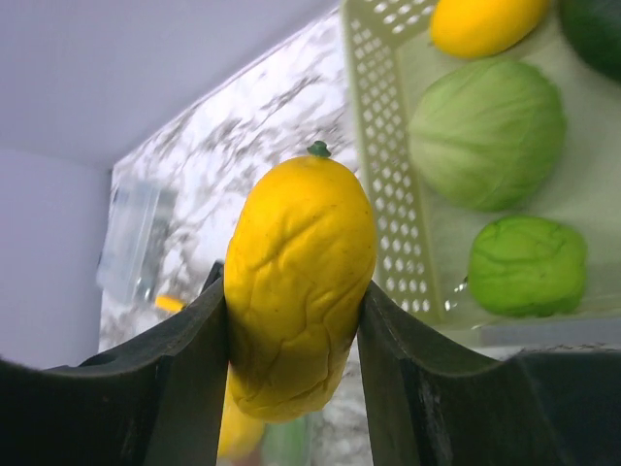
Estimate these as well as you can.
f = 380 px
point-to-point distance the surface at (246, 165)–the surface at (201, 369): 44.3 centimetres
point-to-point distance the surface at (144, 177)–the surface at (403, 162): 55.8 centimetres
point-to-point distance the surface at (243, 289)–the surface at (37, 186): 85.2 centimetres
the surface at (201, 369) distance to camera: 9.1 centimetres
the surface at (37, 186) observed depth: 76.3 centimetres
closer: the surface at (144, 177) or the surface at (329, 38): The surface at (329, 38)
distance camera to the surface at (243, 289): 11.2 centimetres
